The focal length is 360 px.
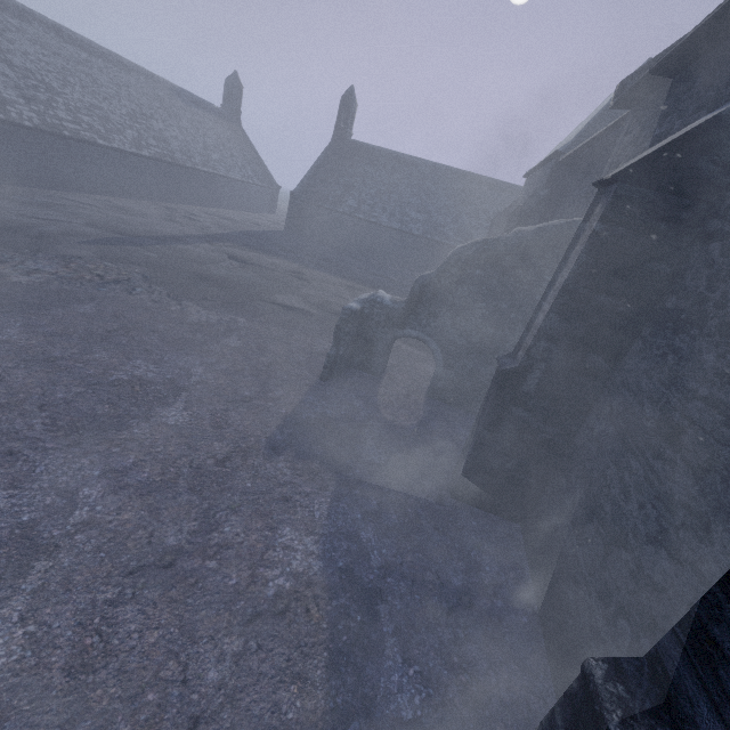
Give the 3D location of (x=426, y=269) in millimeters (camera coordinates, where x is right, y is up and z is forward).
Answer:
(5167, 8065, 30906)

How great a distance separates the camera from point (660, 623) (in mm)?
2740

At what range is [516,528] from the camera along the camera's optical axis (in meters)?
5.60

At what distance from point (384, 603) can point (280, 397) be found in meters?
4.21

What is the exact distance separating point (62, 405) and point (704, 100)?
31.9 ft

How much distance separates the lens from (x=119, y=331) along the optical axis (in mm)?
7848

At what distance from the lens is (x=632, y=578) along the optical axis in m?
3.15

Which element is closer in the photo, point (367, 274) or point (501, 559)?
point (501, 559)

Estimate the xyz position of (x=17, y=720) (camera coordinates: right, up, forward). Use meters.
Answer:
(-2.39, -2.45, 2.51)

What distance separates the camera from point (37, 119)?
63.2ft

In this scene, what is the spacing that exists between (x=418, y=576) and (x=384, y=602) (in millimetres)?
584

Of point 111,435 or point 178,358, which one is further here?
point 178,358

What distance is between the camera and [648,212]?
3988mm

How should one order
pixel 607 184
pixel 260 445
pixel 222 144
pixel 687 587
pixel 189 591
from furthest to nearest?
1. pixel 222 144
2. pixel 260 445
3. pixel 607 184
4. pixel 189 591
5. pixel 687 587

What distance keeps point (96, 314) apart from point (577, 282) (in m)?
9.49

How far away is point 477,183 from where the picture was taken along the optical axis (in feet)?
108

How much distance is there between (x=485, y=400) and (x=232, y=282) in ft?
36.0

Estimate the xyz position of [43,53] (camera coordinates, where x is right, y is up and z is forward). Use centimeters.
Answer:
(-1927, 1872, 2191)

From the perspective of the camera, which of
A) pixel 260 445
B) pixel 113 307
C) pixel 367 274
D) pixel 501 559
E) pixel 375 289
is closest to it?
pixel 501 559

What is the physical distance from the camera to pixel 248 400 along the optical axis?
6773mm

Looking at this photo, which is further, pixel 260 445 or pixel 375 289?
pixel 375 289

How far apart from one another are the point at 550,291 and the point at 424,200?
30.1 metres

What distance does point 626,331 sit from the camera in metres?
4.44
